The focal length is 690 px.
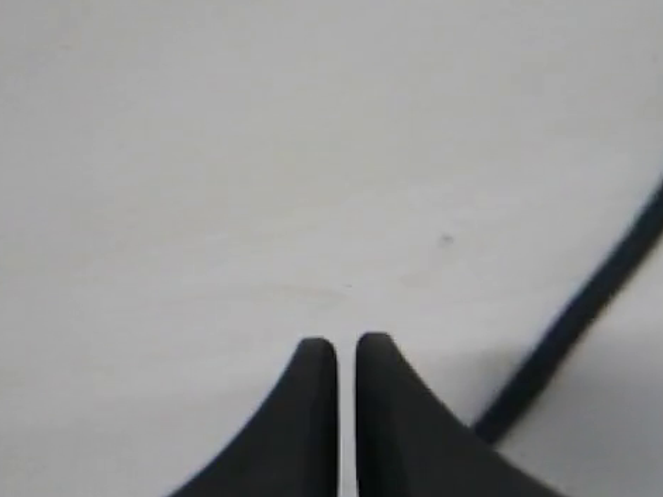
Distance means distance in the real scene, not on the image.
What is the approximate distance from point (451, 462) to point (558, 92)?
13.4 centimetres

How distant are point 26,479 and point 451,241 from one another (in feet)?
0.497

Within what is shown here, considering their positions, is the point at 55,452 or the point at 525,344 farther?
the point at 55,452

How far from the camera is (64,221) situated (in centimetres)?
23.6

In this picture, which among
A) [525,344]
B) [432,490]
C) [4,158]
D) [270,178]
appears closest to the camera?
[432,490]

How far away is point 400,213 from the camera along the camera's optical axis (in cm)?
19.4

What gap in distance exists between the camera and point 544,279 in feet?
0.581

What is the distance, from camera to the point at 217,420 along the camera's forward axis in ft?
0.660

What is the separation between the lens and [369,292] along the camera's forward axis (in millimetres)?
193

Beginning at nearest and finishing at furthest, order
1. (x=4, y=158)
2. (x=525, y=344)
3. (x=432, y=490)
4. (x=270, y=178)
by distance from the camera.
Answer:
1. (x=432, y=490)
2. (x=525, y=344)
3. (x=270, y=178)
4. (x=4, y=158)

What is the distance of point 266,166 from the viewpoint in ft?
0.696

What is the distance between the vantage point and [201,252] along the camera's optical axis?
0.214 metres

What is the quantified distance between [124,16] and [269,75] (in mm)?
67

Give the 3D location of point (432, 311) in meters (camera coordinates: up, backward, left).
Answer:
(-0.017, -0.185, -0.027)

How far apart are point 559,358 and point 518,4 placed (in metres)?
0.097

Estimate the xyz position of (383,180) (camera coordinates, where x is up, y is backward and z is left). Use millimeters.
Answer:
(19, -197, -15)

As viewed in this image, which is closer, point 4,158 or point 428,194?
point 428,194

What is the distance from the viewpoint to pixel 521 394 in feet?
0.565

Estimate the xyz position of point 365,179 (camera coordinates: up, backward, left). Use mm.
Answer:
(20, -200, -10)

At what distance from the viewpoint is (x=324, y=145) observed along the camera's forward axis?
206 millimetres

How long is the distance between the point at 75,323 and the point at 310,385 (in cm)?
15.2

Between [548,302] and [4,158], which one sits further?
[4,158]

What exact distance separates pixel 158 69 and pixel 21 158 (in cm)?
6.2
